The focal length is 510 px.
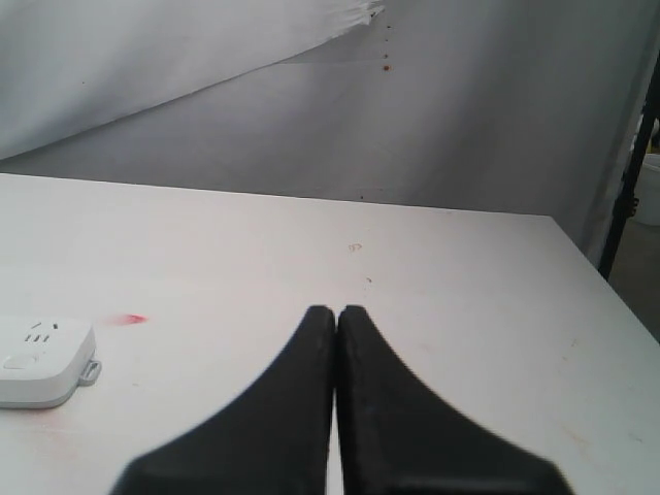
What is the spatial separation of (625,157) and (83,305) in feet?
2.985

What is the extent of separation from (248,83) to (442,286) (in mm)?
486

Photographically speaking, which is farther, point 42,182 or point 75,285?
point 42,182

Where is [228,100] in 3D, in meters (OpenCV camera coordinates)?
(-0.165, -0.205, 0.833)

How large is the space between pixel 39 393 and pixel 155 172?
58.3cm

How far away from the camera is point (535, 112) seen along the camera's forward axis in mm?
893

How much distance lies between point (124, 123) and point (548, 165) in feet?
2.431

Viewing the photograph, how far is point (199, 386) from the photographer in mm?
377

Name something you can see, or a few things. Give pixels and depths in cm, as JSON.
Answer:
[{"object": "dark stand", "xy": [629, 186], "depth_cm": 92.9}]

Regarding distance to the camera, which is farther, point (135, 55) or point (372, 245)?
point (135, 55)

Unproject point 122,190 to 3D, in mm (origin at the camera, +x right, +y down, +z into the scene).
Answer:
(-275, -48, 680)

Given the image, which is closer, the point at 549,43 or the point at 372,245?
the point at 372,245

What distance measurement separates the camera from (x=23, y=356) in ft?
1.139

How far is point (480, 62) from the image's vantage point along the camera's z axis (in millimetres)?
856

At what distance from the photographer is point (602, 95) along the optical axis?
875 mm

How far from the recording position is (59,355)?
35.2 centimetres

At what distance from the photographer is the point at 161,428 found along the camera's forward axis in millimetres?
341

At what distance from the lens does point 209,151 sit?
86.8 centimetres
